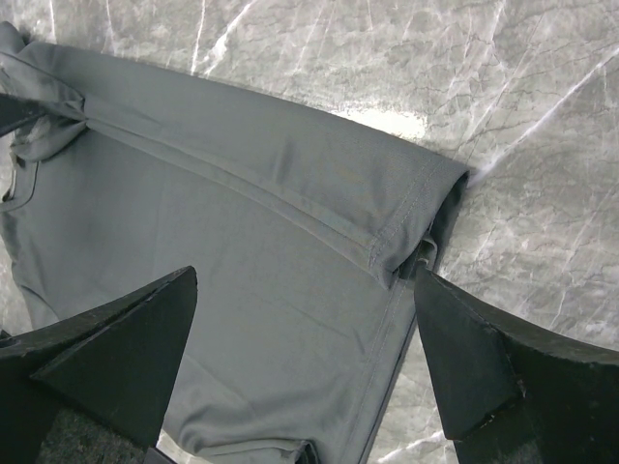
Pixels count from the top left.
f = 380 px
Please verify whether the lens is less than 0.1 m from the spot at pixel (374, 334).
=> no
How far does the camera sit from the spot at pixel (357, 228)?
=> The camera is 0.26 m from the spot at pixel (357, 228).
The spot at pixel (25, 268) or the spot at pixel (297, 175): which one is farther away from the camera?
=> The spot at pixel (25, 268), it's more distant.
